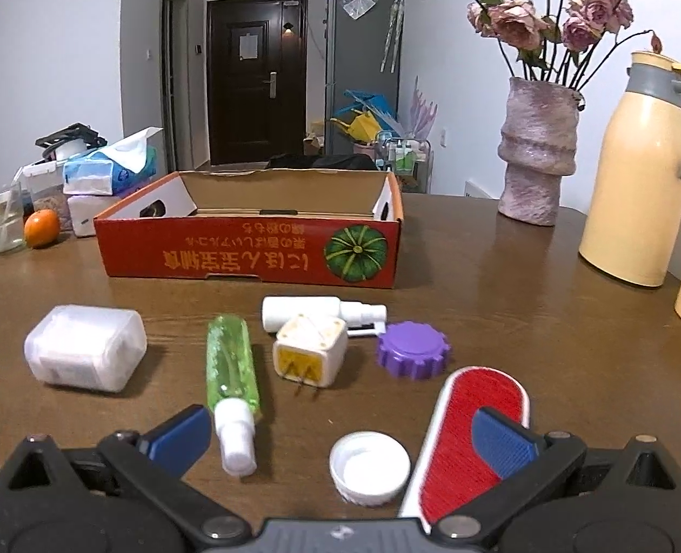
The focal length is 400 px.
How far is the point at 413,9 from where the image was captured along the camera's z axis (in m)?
2.27

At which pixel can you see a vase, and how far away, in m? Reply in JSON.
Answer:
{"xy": [537, 173], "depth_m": 0.578}

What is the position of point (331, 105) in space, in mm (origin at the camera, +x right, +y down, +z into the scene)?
(-69, -1317, 2888)

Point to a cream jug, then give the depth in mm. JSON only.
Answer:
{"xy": [645, 173], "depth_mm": 380}

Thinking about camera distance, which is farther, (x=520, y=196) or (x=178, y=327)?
(x=520, y=196)

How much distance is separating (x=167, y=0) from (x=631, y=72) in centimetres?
402.4

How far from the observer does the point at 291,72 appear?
13.989ft

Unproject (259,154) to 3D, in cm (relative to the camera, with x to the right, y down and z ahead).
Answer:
(-97.9, -149.6, 467.3)

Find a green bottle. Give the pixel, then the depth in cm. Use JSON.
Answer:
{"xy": [232, 368], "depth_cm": 23.9}

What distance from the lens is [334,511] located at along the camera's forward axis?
7.10 inches

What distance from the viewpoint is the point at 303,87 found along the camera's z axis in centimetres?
435.9

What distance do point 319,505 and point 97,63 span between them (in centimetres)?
305.2

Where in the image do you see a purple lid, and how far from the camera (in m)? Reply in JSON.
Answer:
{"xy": [413, 351], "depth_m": 0.279}

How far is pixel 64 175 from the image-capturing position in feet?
1.63

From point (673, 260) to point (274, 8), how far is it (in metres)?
4.76

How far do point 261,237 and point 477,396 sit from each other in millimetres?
243

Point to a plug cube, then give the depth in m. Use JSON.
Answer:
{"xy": [310, 351], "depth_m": 0.254}

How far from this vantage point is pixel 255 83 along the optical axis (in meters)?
4.28

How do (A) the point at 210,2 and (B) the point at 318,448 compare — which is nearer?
(B) the point at 318,448

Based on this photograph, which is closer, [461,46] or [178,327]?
[178,327]

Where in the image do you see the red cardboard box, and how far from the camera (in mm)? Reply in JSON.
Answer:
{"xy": [245, 257], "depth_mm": 386}

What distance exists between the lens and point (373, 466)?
191mm

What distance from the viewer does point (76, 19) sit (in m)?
1.94
